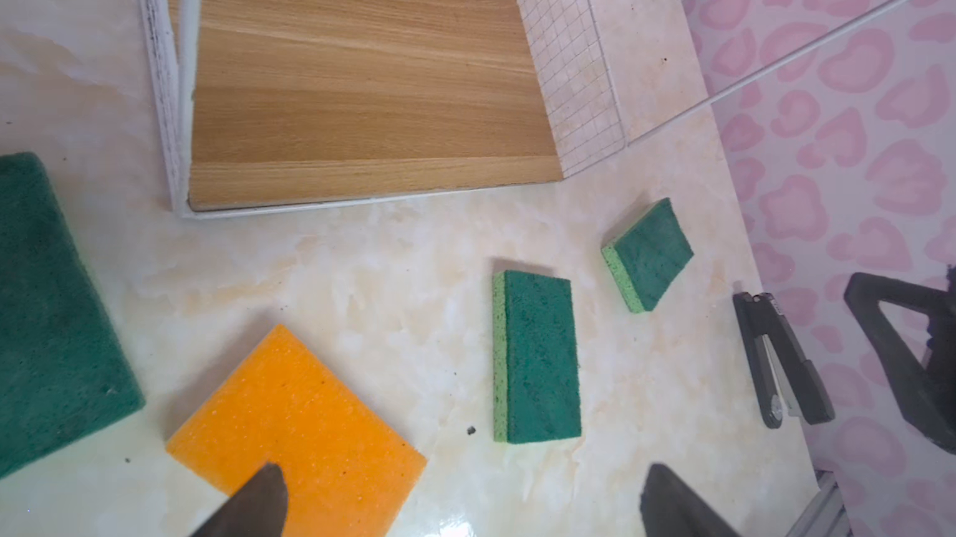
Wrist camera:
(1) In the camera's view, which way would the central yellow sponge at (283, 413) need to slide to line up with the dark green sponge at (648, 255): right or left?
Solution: right
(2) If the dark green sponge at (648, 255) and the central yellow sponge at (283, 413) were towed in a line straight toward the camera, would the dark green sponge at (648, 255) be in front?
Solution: no
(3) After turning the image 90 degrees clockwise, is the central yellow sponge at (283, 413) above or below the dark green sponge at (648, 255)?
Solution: above
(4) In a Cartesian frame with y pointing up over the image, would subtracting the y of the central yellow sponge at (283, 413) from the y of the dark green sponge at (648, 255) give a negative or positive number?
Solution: positive
